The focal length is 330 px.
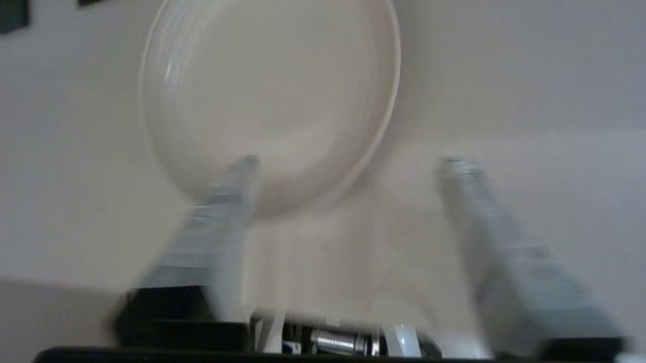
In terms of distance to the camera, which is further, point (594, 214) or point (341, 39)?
point (341, 39)

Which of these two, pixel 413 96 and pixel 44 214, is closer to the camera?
pixel 413 96

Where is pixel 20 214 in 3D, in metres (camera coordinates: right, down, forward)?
(-0.327, 0.034, 0.345)

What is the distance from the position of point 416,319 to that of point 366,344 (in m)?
0.04

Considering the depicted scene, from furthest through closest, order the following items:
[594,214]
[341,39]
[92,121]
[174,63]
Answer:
[92,121], [174,63], [341,39], [594,214]

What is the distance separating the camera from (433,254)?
19.8cm

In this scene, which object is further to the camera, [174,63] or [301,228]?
[174,63]

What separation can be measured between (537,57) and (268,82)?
172mm

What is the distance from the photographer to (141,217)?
0.927 ft

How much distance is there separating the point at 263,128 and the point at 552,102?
183 millimetres

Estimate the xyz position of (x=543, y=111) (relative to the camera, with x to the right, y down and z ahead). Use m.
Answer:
(0.121, -0.039, 0.179)

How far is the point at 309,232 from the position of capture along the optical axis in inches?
8.93

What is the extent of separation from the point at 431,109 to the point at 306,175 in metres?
0.09

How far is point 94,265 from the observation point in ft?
1.00

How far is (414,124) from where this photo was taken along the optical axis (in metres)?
0.20

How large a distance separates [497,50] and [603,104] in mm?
61

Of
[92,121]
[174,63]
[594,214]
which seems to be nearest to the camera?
[594,214]

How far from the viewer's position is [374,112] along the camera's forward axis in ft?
0.69

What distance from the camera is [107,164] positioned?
29.8 centimetres

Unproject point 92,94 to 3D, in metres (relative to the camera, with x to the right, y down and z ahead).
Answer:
(-0.222, -0.085, 0.307)

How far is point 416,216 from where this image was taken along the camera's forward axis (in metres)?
0.20

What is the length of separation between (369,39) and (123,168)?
0.787 ft

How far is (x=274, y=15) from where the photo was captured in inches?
9.38
